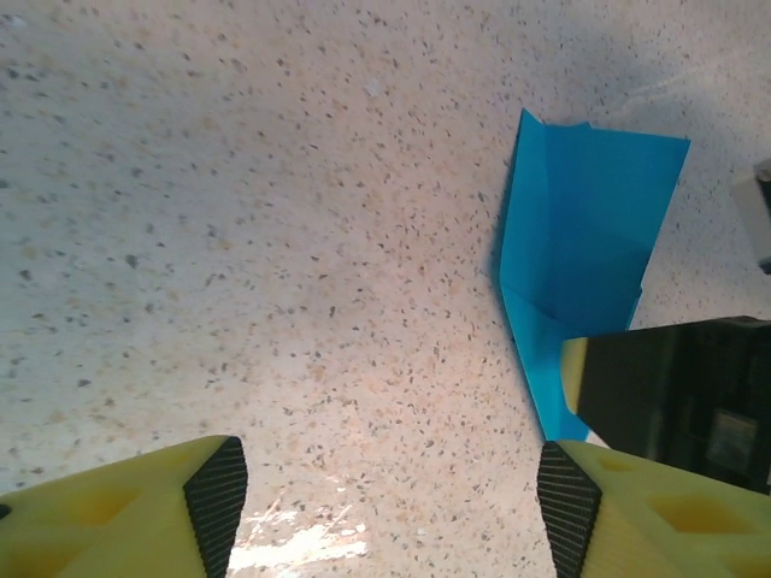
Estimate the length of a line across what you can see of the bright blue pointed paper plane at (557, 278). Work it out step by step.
Physical size ≈ 7.3 cm
Opposite edges: (500, 268), (640, 293)
Size in the image = √((640 − 500)² + (293 − 268)²) = 142 px
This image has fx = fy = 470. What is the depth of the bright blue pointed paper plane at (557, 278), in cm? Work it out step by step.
Depth = focal length × physical size / size in the image = 470 × 7.3 / 142 = 24.2 cm
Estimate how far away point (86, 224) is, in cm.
14.4
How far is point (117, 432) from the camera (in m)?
0.147
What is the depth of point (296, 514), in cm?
17.8
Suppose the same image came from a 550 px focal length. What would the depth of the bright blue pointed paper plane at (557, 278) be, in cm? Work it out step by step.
Depth = focal length × physical size / size in the image = 550 × 7.3 / 142 = 28.3 cm
